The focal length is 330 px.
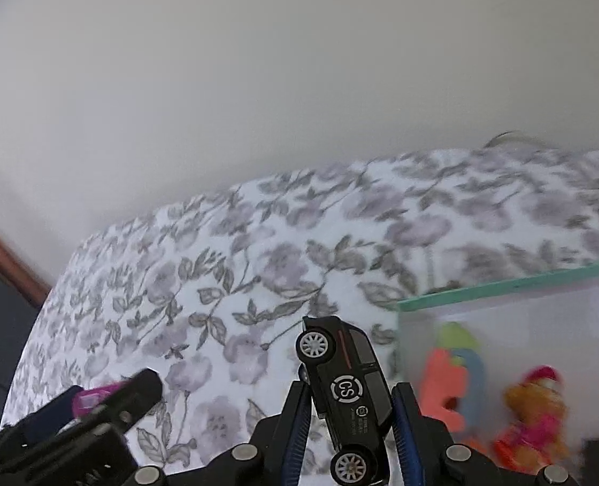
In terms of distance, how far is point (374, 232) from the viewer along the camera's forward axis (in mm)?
350

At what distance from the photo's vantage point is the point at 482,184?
1.117 ft

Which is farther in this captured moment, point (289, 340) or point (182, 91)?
point (182, 91)

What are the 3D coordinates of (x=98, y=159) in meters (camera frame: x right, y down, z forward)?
(-0.445, -0.203, 0.616)

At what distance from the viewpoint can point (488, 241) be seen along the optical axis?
11.24 inches

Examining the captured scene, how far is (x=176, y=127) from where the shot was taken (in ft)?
1.73

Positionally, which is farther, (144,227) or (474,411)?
(144,227)

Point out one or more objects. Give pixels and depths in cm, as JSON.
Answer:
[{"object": "black toy car", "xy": [350, 401], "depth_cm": 9.9}, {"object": "green-rimmed box", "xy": [518, 283], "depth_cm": 21.9}]

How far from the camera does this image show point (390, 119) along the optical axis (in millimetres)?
428

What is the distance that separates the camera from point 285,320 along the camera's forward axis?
31.6 centimetres

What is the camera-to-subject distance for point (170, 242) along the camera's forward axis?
1.704 ft

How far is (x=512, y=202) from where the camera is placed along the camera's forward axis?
1.009ft

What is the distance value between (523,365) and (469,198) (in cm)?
20.1

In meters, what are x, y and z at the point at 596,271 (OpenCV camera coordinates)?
(0.248, 0.010, 0.195)

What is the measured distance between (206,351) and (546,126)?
1.739 ft

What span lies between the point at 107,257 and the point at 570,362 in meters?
0.75

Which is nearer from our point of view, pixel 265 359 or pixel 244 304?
pixel 265 359

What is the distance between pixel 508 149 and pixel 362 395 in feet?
1.36
